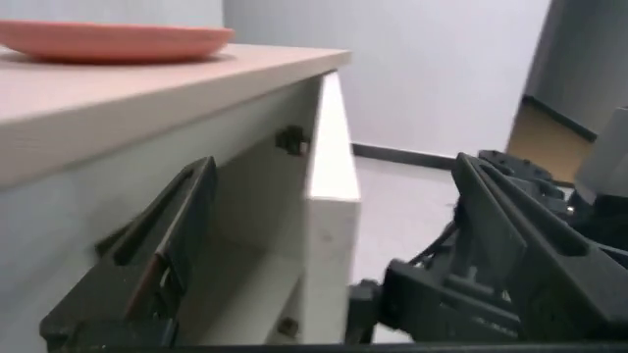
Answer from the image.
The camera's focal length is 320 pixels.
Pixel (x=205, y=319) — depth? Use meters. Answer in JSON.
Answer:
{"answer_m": 0.516}
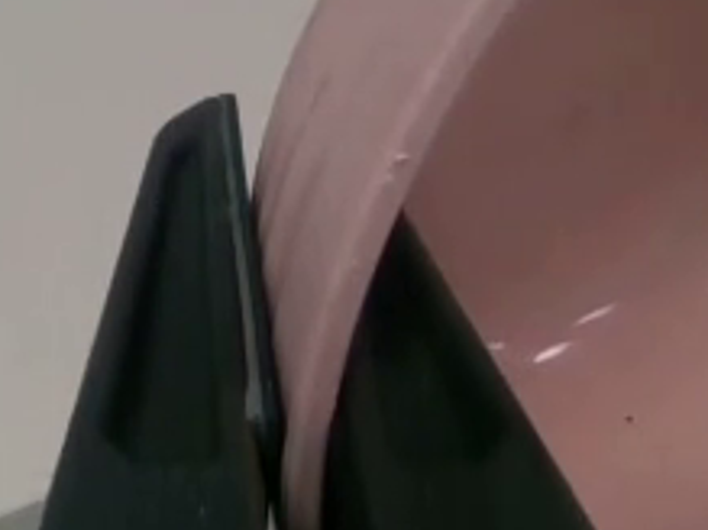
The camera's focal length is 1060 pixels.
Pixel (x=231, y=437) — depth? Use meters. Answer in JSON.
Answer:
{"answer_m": 0.077}
